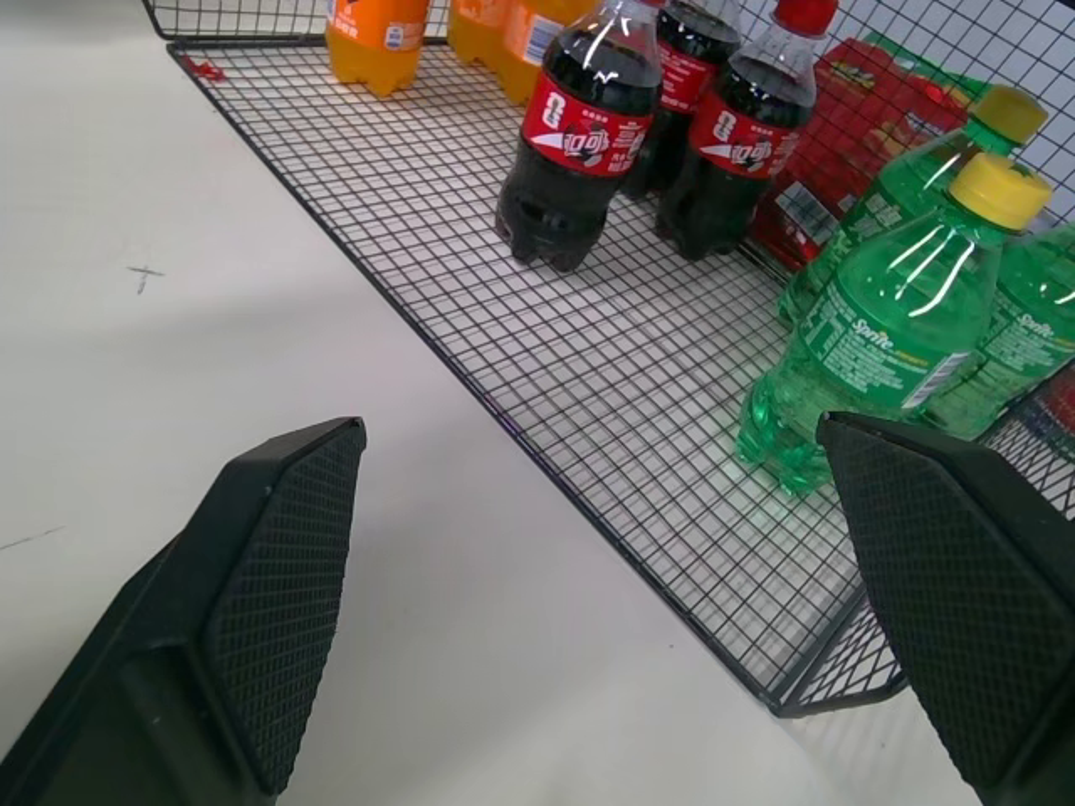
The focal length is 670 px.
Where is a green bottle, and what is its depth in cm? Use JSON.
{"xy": [901, 314], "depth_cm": 25.1}
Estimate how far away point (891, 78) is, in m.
0.443
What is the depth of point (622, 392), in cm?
33.5
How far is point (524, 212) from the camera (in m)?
0.357
